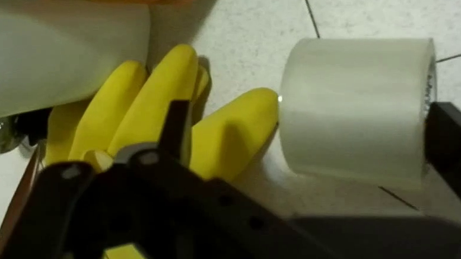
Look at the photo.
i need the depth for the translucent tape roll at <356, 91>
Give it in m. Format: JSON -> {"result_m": 0.152}
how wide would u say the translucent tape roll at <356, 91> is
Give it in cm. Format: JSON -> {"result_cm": 5.1}
